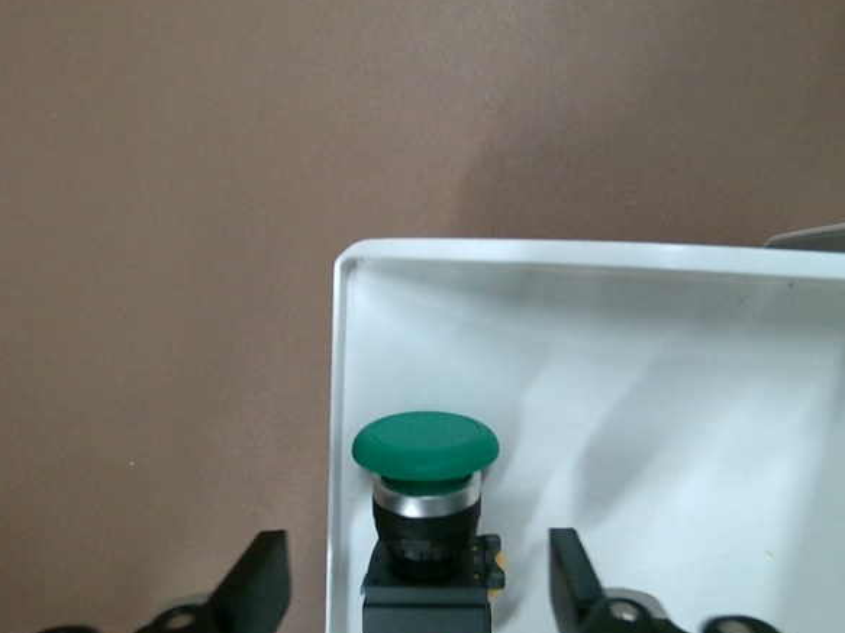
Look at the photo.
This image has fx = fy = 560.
- TCP to the button near [422, 522], side/vertical/depth components in mm? A rough figure will do. Leave out the unit. Positive means right and up and forward.
= [+3, +21, -28]
- Determine, in the wrist camera frame, whether the TCP must shift up or down to point straight at the open white plastic drawer near [683, 299].
= up
- Which way is the open white plastic drawer near [683, 299], left or right of the gripper jaws?
= right
